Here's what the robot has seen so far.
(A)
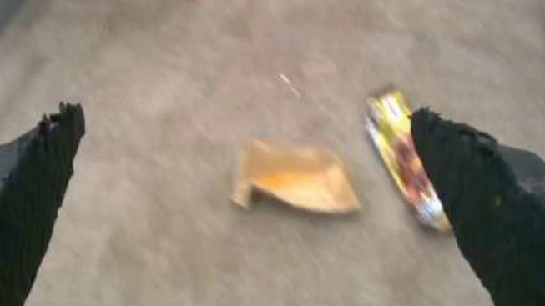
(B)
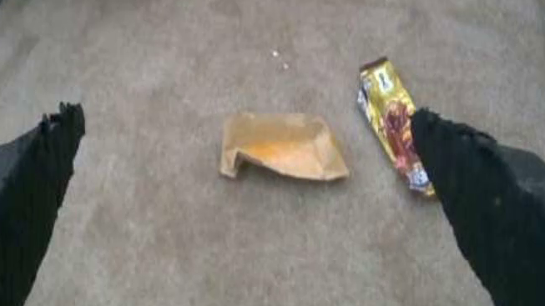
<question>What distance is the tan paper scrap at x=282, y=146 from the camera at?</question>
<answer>56.6 cm</answer>
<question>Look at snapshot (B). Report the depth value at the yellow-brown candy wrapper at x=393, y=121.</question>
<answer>60.3 cm</answer>
